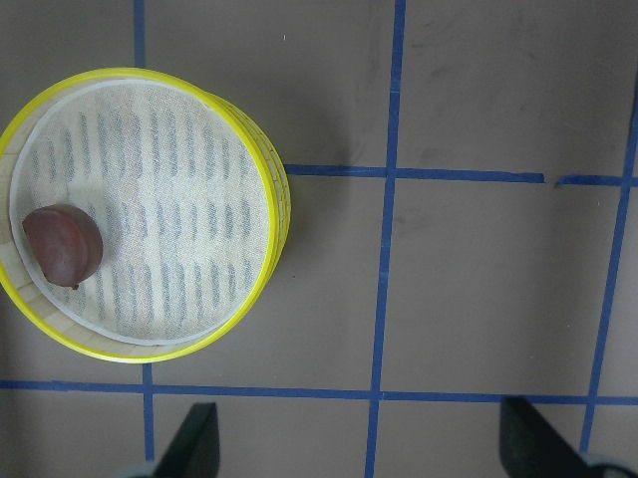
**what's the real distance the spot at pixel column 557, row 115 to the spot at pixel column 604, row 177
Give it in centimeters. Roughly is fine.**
8 centimeters.

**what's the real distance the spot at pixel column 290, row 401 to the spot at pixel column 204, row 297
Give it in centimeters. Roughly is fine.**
18 centimeters.

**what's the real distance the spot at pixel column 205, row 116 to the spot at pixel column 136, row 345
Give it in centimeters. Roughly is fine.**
20 centimeters.

